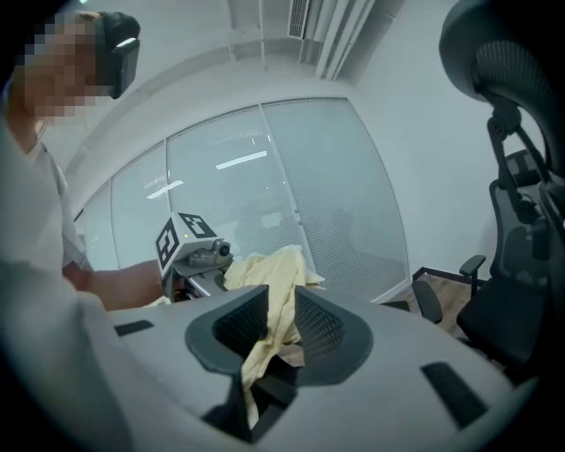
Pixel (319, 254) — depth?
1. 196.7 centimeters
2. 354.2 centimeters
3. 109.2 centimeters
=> 3
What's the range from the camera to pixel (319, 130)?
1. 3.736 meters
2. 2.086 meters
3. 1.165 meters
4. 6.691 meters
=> 3
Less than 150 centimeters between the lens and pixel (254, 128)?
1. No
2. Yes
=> 2
